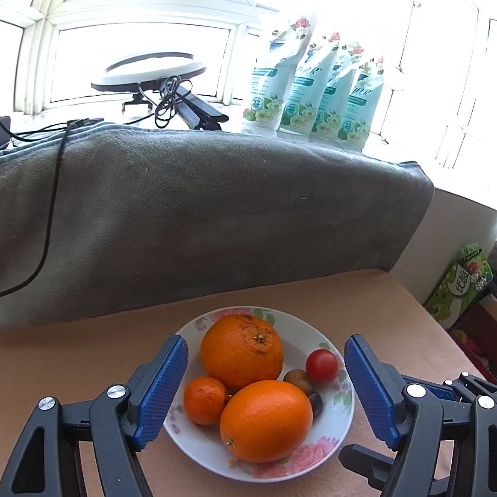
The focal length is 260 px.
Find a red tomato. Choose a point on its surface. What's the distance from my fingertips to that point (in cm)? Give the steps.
Where the fingertips would meet: at (266, 337), depth ≈ 13.1 cm
Red tomato: at (322, 366), depth ≈ 22.5 cm
Ahead = object depth − fingertip depth = 22.5 − 13.1 = 9.4 cm
Right of the fingertips ≈ 5.0 cm
Down from the fingertips ≈ 5.3 cm
Total distance = √(ahead² + right² + down²) = √(9.4² + 5.0² + 5.3²) = 11.9 cm
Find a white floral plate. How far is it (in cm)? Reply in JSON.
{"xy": [331, 438], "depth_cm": 18.3}
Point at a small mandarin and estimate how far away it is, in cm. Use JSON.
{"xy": [205, 401], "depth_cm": 17.7}
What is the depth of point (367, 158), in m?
0.30
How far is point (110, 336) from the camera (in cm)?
23.4
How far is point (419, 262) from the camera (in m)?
0.53
